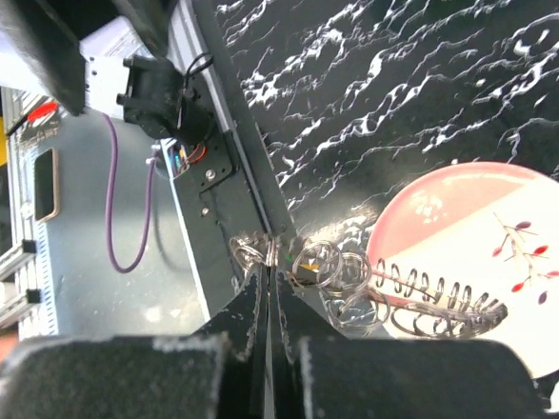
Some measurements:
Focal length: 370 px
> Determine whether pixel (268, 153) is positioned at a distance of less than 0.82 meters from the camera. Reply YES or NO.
YES.
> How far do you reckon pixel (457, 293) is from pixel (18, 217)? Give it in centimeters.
86.8 centimeters
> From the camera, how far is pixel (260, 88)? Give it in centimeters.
The camera is 54.7 centimeters from pixel (260, 88).
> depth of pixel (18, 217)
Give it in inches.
Pixel (18, 217) sits about 31.5 inches away.
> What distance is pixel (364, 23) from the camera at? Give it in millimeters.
485 millimeters from the camera.
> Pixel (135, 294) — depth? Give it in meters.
0.584 meters or so.
